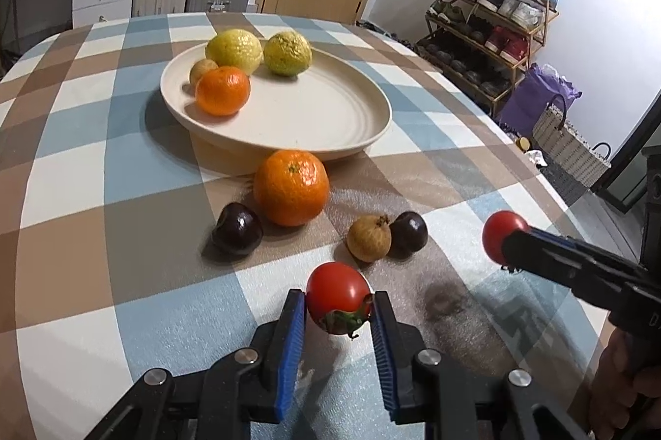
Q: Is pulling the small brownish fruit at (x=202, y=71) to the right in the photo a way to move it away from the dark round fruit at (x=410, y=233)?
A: no
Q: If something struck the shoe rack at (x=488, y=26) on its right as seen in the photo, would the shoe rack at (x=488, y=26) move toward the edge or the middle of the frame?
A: the middle
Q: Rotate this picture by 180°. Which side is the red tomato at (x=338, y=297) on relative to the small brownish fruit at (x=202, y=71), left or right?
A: left
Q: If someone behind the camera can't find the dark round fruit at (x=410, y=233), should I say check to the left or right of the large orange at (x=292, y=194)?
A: right
